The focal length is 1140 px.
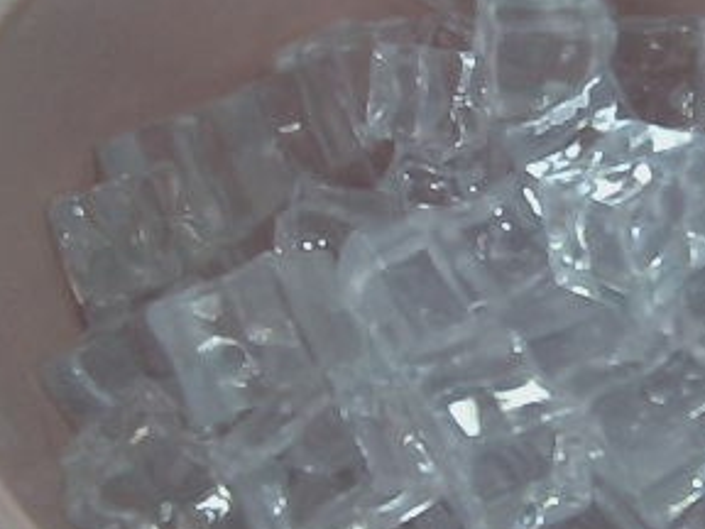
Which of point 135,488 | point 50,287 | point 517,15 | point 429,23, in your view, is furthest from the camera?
point 429,23

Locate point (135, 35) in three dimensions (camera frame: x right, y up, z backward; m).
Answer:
(-0.040, 0.043, -0.221)

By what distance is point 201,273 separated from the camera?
0.209m

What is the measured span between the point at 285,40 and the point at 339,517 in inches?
4.35

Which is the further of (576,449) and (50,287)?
(50,287)

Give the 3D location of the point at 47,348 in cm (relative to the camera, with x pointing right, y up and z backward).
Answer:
(-4.7, -1.3, -18.5)

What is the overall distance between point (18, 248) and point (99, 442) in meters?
0.038

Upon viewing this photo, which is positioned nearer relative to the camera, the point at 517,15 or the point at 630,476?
the point at 630,476

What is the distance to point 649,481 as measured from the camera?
6.56 inches

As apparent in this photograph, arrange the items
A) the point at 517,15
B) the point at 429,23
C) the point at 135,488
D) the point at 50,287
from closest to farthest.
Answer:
1. the point at 135,488
2. the point at 50,287
3. the point at 517,15
4. the point at 429,23

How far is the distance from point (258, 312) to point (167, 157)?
44mm

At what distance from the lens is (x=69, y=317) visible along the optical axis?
0.640 ft

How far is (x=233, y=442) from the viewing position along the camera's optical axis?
0.173 meters

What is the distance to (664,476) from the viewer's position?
16.7 cm

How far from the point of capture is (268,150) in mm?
221

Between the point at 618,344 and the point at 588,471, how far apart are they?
2.3 centimetres

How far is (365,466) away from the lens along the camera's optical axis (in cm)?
17.6

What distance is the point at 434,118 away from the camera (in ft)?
0.719

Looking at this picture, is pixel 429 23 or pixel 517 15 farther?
pixel 429 23

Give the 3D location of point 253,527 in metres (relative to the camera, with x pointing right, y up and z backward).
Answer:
(-0.014, -0.037, -0.164)

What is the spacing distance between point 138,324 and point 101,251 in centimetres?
1.9

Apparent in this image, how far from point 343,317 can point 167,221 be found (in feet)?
0.135

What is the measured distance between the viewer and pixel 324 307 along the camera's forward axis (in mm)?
186
